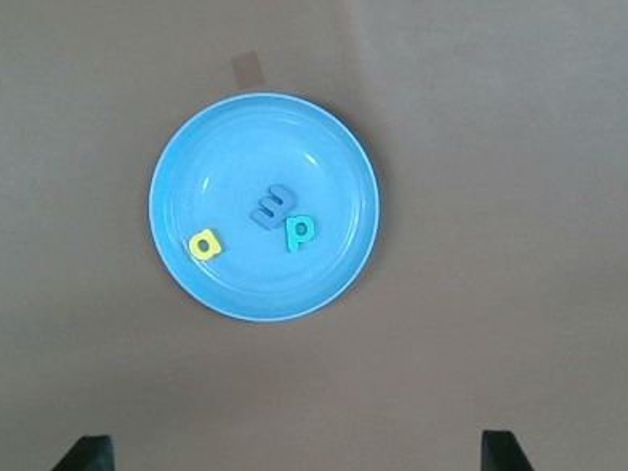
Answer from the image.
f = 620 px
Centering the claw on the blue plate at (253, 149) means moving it 66mm to the left and 82mm up.
